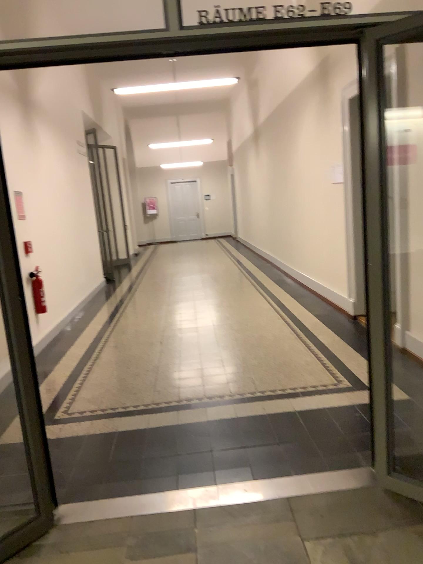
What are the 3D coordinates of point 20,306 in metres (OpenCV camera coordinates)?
(-0.84, 0.13, 2.07)

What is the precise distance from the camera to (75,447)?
2.96m

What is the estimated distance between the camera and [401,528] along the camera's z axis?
2.02m

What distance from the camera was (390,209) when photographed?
394 centimetres

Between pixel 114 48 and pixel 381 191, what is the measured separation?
1.31 meters

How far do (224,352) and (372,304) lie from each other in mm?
2465

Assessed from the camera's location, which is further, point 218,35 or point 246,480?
point 246,480

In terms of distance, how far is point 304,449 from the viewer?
2697mm

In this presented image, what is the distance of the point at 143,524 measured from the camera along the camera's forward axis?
2174 millimetres

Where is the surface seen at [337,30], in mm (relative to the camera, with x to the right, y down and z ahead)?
(552, -1069, 2045)

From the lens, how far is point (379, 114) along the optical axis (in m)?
2.02

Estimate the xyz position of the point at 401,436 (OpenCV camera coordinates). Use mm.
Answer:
(990, 834, 2436)

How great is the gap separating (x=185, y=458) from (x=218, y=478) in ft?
0.98

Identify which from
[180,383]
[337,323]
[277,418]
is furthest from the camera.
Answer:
[337,323]

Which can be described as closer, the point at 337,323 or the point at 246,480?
the point at 246,480

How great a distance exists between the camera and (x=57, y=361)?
4559 mm

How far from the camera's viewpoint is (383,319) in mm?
2160

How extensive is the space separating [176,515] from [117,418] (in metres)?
1.16

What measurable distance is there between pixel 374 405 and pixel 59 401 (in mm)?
2422

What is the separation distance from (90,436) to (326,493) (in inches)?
61.5

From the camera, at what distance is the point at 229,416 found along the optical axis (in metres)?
3.19

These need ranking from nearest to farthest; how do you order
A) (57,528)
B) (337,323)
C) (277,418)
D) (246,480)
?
1. (57,528)
2. (246,480)
3. (277,418)
4. (337,323)
